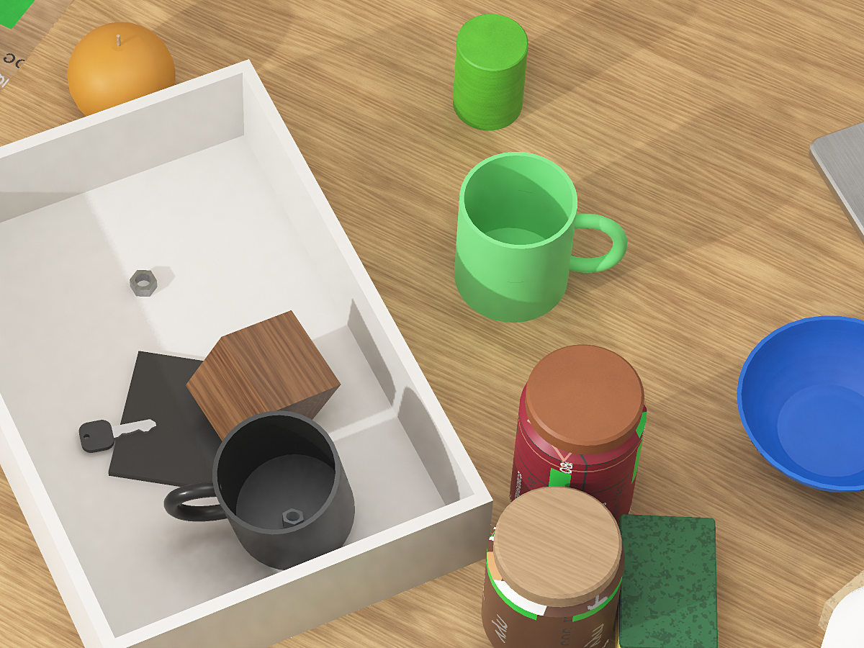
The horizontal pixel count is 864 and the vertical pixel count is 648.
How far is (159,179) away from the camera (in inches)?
85.07

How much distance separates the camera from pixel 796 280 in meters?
2.137

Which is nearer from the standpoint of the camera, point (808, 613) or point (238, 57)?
point (808, 613)

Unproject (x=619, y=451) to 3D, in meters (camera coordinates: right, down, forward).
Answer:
(0.116, 0.078, 1.920)

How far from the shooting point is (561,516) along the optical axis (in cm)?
191.3

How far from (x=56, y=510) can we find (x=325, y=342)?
0.217 m

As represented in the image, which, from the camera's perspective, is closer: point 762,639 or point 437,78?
point 762,639

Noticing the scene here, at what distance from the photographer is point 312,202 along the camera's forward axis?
81.50 inches

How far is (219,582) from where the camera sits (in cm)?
199.2

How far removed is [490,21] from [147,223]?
0.275 meters

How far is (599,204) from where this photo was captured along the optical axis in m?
2.166

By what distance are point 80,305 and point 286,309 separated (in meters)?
0.139

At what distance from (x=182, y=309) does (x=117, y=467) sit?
0.433 feet

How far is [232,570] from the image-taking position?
1997mm

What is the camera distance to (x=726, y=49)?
2.243 meters

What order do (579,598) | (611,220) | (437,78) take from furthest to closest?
(437,78) → (611,220) → (579,598)

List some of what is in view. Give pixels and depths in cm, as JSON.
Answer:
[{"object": "cylinder", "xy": [489, 71], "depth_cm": 213.8}]

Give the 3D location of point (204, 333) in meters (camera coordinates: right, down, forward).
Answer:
(-0.153, 0.006, 2.094)
